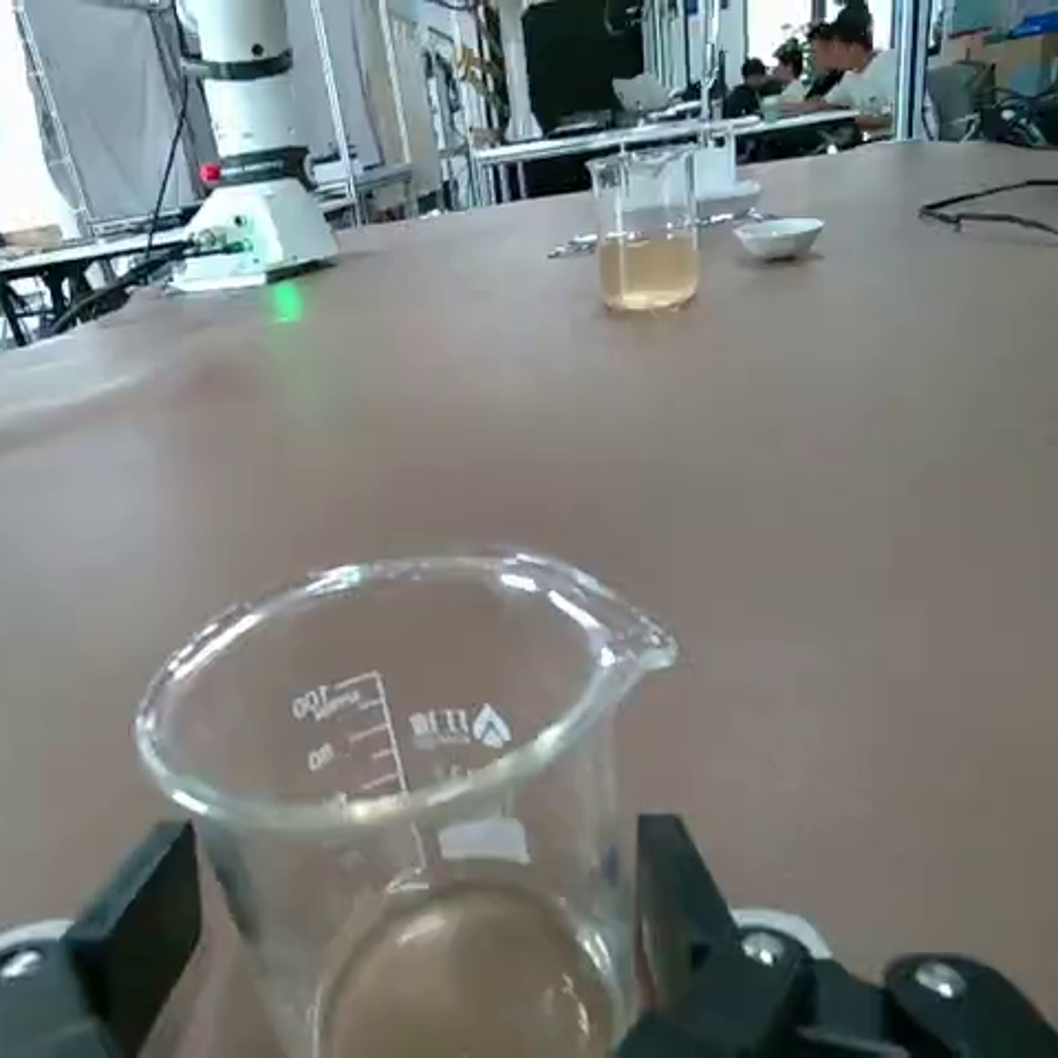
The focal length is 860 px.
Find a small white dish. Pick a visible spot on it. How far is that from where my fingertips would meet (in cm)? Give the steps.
Where the fingertips would meet: pixel (423, 832), depth ≈ 15.6 cm
Small white dish: pixel (787, 236), depth ≈ 66.8 cm
Ahead = object depth − fingertip depth = 66.8 − 15.6 = 51.2 cm
Right of the fingertips ≈ 25.8 cm
Down from the fingertips ≈ -28.7 cm
Distance = √(ahead² + right² + down²) = √(51.2² + 25.8² + (-28.7)²) = 64.1 cm
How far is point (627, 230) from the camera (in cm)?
58.5
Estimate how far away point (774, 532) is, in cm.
27.4
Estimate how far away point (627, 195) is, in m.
0.58
